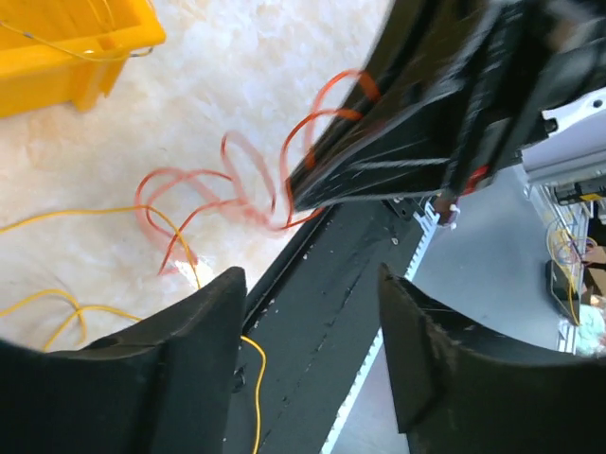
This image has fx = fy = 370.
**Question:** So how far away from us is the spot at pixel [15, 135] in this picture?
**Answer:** 8.6 in

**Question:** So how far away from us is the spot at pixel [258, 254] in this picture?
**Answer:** 12.2 in

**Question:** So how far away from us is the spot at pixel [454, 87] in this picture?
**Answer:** 5.7 in

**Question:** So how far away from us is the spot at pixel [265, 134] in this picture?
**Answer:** 13.3 in

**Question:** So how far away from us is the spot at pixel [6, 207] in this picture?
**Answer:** 8.2 in

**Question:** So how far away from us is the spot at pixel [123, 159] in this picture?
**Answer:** 10.0 in

